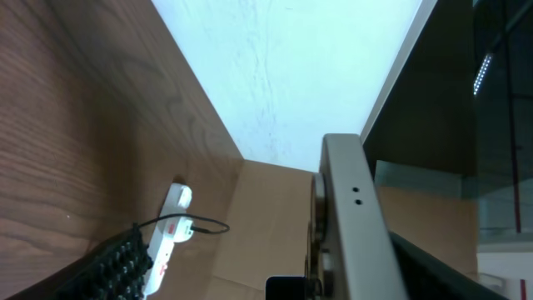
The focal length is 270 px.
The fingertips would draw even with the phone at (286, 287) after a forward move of 65 millimetres.
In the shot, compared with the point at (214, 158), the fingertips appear lower.
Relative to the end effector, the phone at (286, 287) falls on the right.
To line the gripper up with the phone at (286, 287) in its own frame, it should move 14 millimetres to the right and 108 millimetres down.
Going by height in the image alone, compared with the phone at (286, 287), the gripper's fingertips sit higher.
